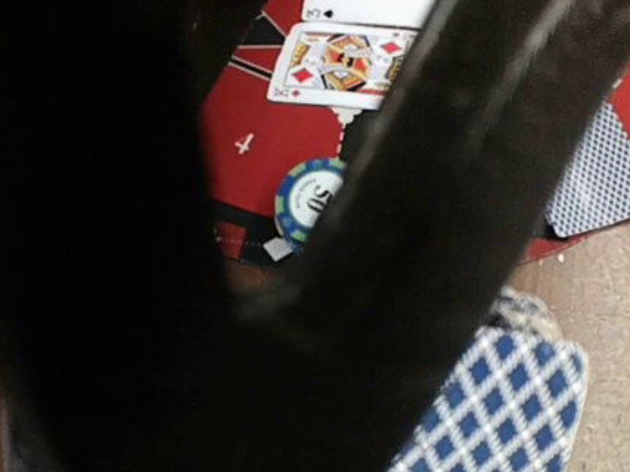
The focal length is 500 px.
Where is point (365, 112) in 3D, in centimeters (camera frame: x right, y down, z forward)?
(2.8, -6.9, 27.2)

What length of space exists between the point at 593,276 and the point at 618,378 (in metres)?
0.052

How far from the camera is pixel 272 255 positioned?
257 mm

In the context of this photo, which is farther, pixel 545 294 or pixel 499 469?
pixel 545 294

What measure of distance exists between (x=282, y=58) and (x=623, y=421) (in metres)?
0.279

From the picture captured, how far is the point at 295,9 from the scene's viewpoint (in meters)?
0.307

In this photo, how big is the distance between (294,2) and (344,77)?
0.078 meters

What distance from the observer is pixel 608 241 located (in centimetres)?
22.1

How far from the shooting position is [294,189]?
216 mm

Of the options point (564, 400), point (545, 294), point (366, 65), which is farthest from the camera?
point (366, 65)

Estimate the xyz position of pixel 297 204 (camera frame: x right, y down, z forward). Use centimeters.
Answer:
(-0.8, -1.4, 21.3)

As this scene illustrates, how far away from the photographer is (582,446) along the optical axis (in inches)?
7.67

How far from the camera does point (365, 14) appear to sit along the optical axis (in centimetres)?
29.1

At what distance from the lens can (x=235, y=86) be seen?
0.298 m

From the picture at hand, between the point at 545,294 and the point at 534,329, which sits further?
the point at 545,294

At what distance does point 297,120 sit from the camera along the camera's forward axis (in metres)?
0.279

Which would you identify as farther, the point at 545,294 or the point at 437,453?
the point at 545,294

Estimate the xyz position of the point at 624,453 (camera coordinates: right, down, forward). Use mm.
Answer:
(147, 103, 188)

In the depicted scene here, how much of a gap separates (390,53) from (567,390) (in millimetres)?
265

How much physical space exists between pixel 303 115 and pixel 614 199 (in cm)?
17.5

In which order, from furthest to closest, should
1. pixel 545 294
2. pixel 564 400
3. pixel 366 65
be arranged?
pixel 366 65
pixel 545 294
pixel 564 400

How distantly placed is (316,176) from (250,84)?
11.2 cm

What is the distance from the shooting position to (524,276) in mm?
227
